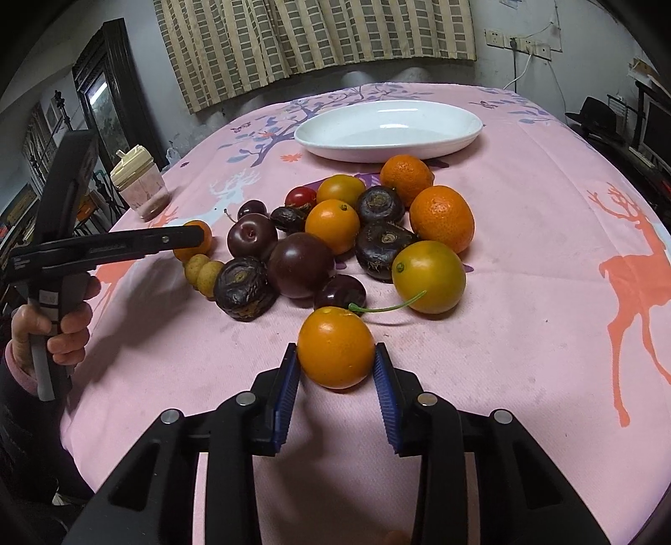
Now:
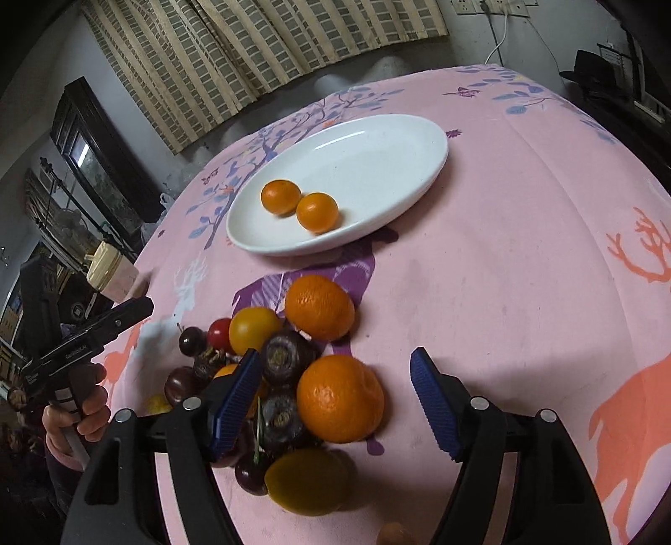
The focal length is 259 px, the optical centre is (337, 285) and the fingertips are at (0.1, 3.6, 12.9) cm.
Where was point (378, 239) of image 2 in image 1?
[433, 164]
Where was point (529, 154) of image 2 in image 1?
[533, 144]
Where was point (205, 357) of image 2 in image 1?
[289, 206]
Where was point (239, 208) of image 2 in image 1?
[307, 127]
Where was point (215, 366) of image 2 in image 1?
[303, 211]
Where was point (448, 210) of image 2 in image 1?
[480, 158]
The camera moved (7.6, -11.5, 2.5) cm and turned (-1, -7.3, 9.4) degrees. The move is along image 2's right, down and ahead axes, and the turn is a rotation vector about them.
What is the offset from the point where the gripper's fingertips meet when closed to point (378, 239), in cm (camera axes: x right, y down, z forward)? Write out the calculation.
In image 1: (433, 164)
Lens distortion: too large to triangulate
Depth by eye: about 20.2 cm
Right of the camera: about 3.3 cm
Down from the camera: about -3.7 cm
Offset = (right, down, depth) - fingertips = (3.3, -3.7, 20.2) - (0.1, 3.6, 12.9) = (3.2, -7.3, 7.3) cm
Between the fingers? no
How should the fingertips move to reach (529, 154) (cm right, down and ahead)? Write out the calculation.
In image 1: (533, 144)
Lens distortion: too large to triangulate
Depth by eye: about 17.5 cm
Right of the camera: about 18.7 cm
Down from the camera: about -12.8 cm
Offset = (right, down, depth) - fingertips = (18.7, -12.8, 17.5) - (0.1, 3.6, 12.9) = (18.6, -16.4, 4.6) cm
Between the fingers? no
